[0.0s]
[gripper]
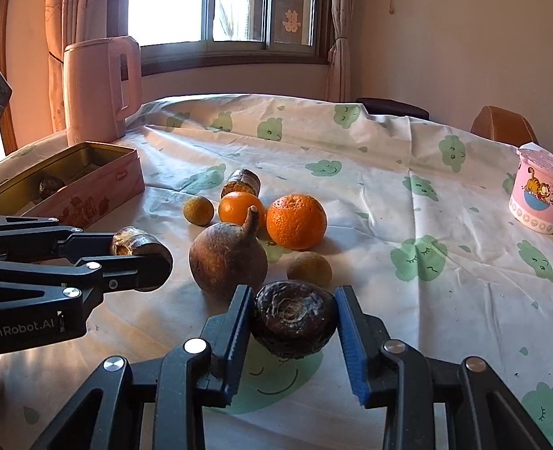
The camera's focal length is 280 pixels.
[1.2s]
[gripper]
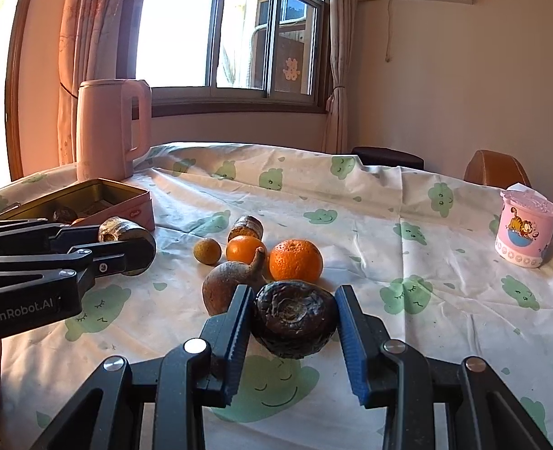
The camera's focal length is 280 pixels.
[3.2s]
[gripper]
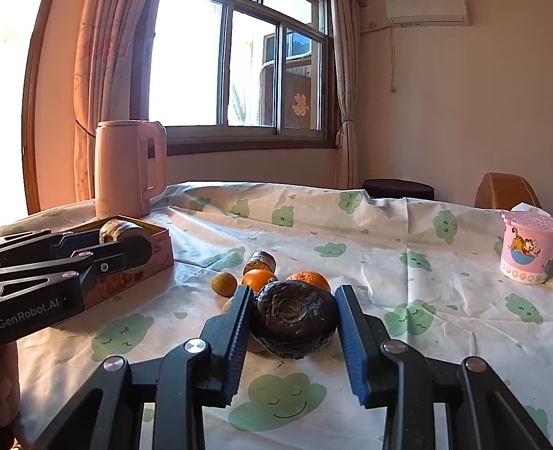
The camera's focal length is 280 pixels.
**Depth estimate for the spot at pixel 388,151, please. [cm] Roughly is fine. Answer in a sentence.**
It's about 243 cm away.

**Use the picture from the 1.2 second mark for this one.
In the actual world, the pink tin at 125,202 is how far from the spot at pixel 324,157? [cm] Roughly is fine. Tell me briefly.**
About 34 cm, straight-line.

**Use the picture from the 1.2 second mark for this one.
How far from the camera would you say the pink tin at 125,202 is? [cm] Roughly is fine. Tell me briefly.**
Approximately 28 cm.

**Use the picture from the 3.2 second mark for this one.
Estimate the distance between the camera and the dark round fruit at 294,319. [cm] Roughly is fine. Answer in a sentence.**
Its depth is about 10 cm.

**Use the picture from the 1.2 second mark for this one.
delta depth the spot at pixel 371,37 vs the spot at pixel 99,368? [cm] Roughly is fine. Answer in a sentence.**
Depth difference is 204 cm.

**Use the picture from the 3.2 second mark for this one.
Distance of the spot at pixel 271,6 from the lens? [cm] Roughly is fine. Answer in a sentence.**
It's about 174 cm away.

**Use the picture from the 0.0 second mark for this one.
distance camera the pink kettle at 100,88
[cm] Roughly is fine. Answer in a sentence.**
I'd estimate 41 cm.

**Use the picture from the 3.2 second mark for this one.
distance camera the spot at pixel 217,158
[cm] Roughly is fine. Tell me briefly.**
Somewhere near 157 cm.

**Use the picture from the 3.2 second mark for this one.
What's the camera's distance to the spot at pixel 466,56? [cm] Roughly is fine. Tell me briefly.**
Around 167 cm.

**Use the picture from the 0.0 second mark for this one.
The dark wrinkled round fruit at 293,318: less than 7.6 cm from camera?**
No

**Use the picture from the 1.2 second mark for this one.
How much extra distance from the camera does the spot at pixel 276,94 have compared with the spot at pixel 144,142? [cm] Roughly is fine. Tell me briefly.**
by 142 cm

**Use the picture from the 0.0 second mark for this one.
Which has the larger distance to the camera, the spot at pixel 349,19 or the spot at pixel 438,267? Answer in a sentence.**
The more distant is the spot at pixel 349,19.

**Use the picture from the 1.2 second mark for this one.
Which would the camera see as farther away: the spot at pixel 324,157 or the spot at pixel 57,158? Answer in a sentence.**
The spot at pixel 57,158 sits farther back.

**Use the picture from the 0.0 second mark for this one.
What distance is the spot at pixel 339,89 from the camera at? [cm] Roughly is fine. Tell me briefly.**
About 213 cm.

